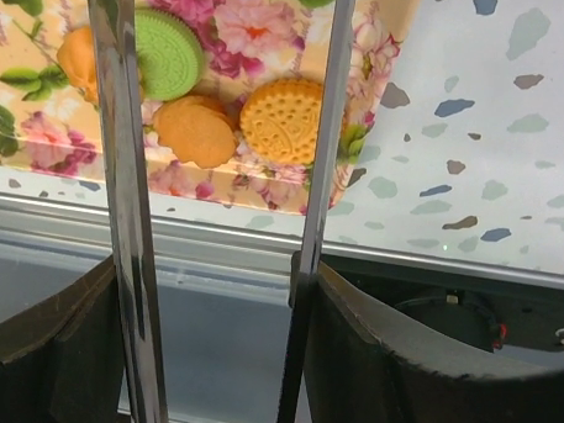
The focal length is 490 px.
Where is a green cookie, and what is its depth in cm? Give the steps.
Position in the image: (168, 53)
Edges: (167, 12), (172, 99)
Size in the image = √((172 − 167)² + (99 − 12)²) = 87 px
Real size ≈ 3.9 cm
Distance = focal length × real size / size in the image = 490 × 3.9 / 87 = 22.0 cm
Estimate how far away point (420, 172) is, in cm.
24.9
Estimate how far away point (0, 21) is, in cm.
21.8
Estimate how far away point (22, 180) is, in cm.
32.5
